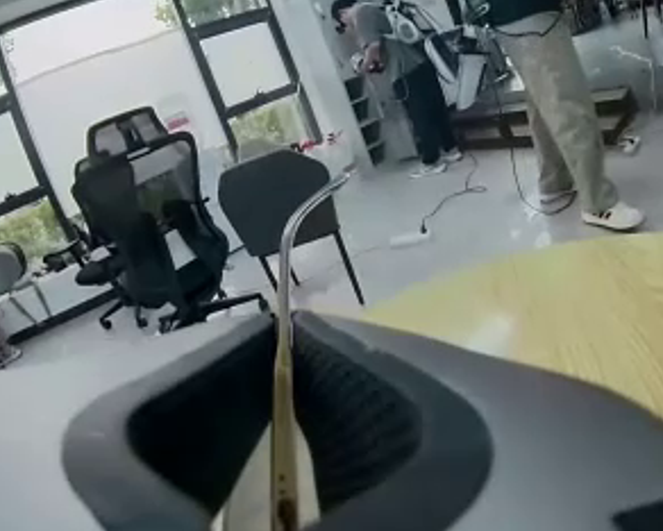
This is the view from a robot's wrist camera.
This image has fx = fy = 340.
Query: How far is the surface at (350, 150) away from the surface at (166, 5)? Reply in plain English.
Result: Somewhere around 2.19 meters.
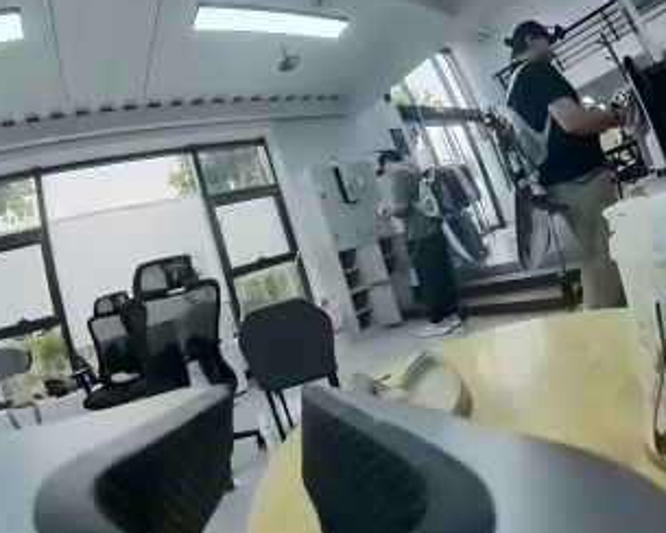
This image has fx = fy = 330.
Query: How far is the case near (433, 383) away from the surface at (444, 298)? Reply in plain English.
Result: Somewhere around 2.58 meters.
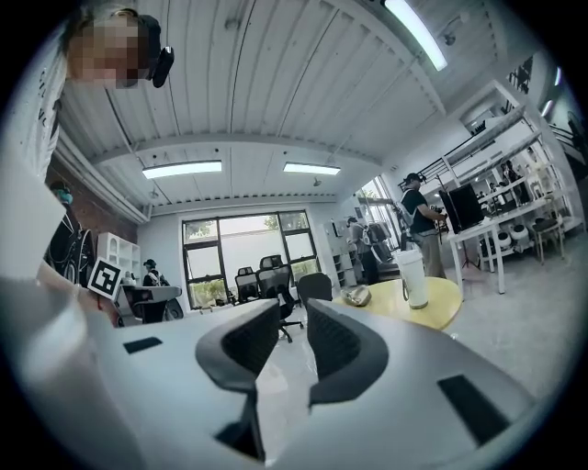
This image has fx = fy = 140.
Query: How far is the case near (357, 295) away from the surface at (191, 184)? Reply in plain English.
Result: Somewhere around 3.17 meters.
